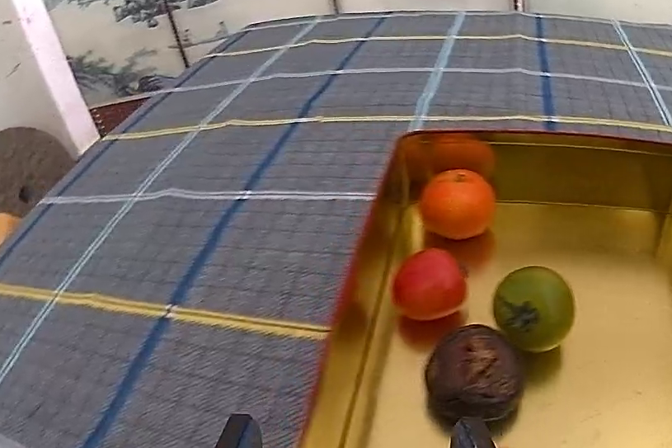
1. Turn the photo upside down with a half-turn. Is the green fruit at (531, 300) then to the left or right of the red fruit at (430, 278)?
Left.
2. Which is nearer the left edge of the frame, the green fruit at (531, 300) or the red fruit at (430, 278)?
The red fruit.
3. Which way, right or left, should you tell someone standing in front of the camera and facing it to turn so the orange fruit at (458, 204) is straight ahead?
Left.
